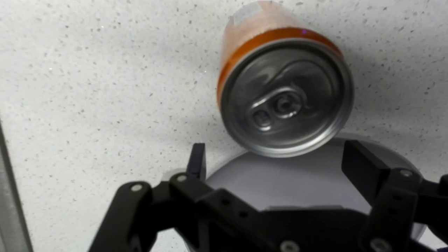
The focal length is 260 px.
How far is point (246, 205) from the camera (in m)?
0.088
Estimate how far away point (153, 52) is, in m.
0.198
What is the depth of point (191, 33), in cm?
19.0
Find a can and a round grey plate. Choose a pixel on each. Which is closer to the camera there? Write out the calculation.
Can: pixel (285, 91), depth ≈ 10.1 cm
Round grey plate: pixel (302, 180), depth ≈ 26.1 cm
Depths: 10.1 < 26.1
Answer: can
